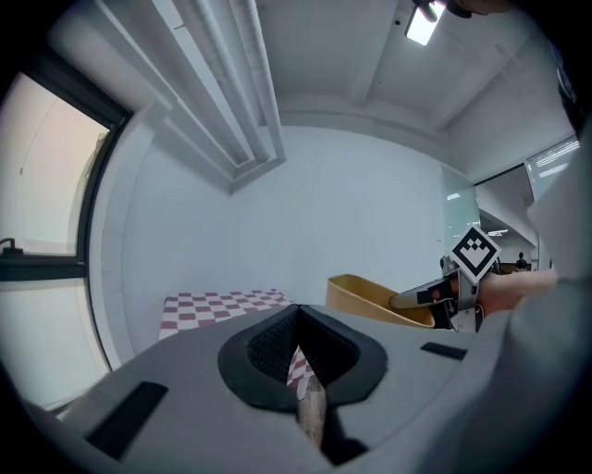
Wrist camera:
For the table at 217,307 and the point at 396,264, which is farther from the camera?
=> point at 396,264
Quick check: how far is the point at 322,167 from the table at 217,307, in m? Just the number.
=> 1.427
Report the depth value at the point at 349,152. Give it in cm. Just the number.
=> 127.8
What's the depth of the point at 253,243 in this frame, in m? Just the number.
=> 1.260
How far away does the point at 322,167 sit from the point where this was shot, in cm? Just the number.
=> 128.3
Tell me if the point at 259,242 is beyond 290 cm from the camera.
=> no
